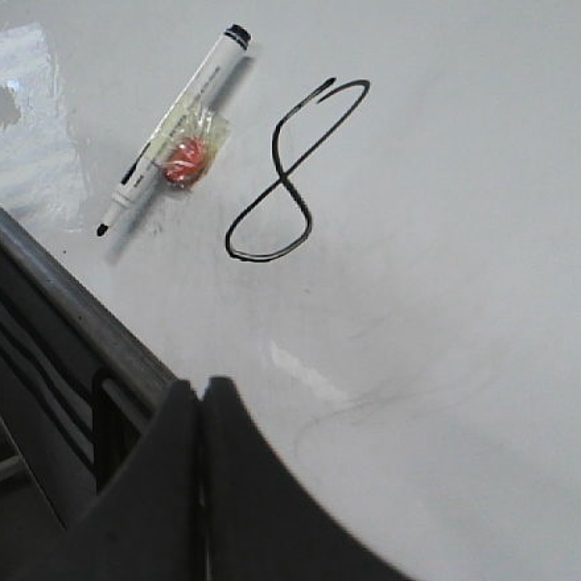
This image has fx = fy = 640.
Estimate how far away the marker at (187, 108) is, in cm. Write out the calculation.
True span ≈ 14.9 cm
Edge pixels: (98, 236), (244, 29)
Apparent span = √((244 − 98)² + (236 − 29)²) = 253 px
Distance = focal length × true span / apparent span = 640 × 14.9 / 253 = 37.7 cm
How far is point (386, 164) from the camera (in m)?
0.281
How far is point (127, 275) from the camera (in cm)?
37.1
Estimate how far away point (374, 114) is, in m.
0.296
